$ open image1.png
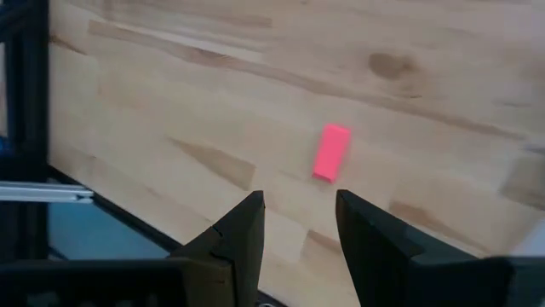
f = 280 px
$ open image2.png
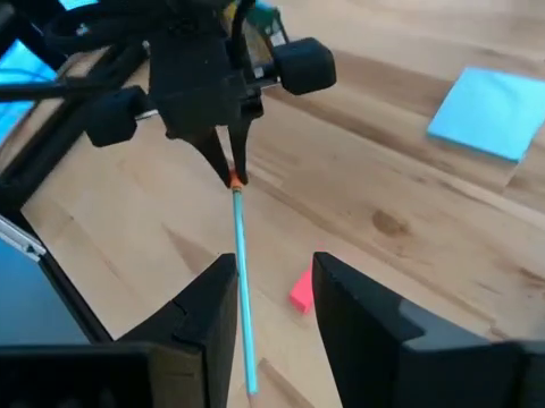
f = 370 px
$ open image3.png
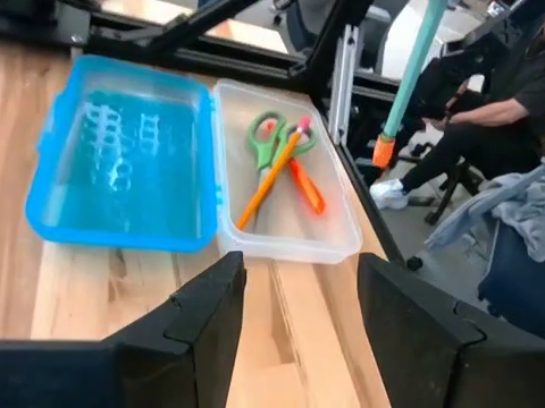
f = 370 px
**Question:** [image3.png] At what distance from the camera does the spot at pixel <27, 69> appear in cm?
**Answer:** 38.1cm.

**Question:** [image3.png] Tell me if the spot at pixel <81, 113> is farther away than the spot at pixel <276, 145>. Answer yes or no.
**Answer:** No.

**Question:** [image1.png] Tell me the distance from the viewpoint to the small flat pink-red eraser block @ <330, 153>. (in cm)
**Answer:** 23.6cm.

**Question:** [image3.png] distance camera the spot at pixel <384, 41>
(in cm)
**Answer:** 182.2cm.

